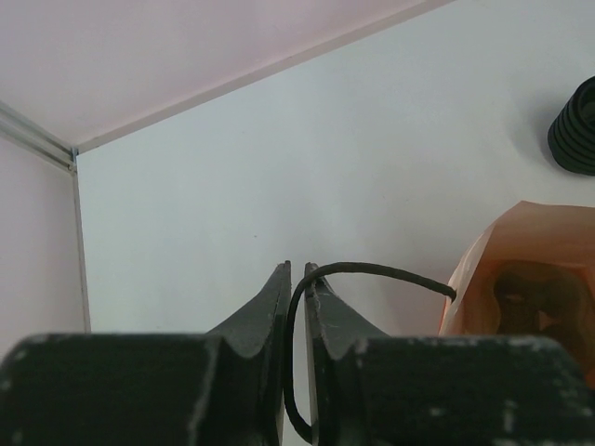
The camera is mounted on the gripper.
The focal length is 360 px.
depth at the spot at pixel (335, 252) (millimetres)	450
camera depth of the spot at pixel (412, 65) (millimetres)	508
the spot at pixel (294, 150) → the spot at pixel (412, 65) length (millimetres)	206
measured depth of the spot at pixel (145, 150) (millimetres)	559
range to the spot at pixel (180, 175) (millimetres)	531
